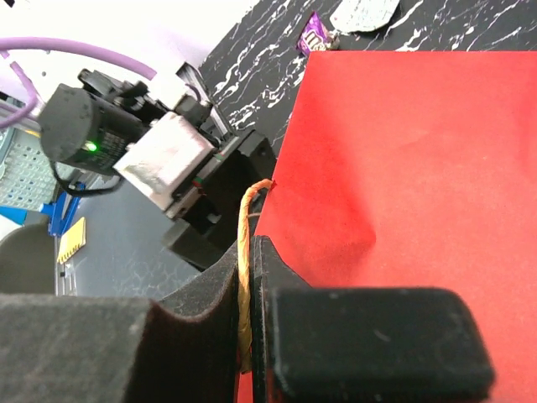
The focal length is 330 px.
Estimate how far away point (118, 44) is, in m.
0.661
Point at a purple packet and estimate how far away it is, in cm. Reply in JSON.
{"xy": [315, 38], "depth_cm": 48.9}
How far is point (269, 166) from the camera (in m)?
0.254
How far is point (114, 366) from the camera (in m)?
0.027
